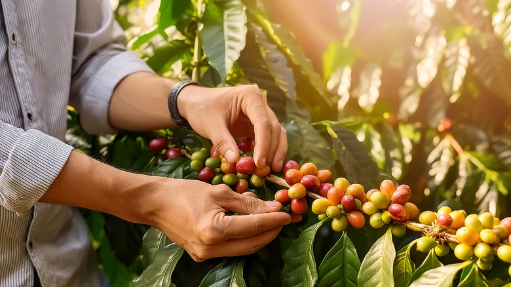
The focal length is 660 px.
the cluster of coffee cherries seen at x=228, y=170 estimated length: 0.098 m
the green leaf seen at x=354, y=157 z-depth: 0.909 m
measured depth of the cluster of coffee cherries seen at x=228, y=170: 0.806 m
